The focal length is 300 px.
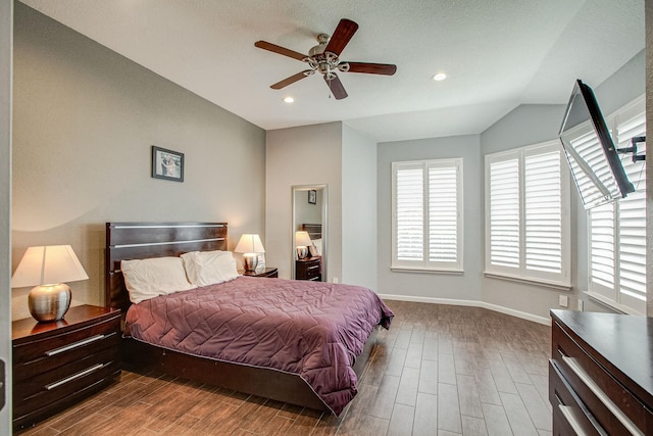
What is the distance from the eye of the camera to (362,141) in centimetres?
527

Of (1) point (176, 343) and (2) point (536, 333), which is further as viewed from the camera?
(2) point (536, 333)

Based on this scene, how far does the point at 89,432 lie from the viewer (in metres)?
1.98

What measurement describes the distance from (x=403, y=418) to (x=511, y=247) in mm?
3397

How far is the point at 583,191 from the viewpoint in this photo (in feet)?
6.52

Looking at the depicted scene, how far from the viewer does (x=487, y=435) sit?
1.97 m

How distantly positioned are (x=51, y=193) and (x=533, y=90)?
16.1 feet

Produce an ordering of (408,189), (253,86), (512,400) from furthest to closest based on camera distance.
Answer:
(408,189), (253,86), (512,400)

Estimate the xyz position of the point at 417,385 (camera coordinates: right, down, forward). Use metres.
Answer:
(0.77, 1.41, 2.56)

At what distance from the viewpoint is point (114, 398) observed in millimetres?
2340

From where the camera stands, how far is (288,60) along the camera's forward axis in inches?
115

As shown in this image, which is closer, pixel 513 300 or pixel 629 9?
pixel 629 9

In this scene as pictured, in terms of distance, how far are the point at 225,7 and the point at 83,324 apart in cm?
255

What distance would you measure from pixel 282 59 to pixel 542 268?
416 centimetres

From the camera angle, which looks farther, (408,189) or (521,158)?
(408,189)

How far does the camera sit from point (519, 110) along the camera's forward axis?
430 cm

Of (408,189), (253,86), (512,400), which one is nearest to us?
(512,400)

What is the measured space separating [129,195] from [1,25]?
2613 millimetres

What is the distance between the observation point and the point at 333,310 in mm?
2471

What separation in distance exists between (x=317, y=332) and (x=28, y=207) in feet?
7.76

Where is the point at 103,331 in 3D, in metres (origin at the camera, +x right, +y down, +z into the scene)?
(-1.75, 0.89, 2.39)

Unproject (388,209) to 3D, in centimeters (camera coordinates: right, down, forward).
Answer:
(114, -15, 564)

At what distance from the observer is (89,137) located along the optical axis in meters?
2.71
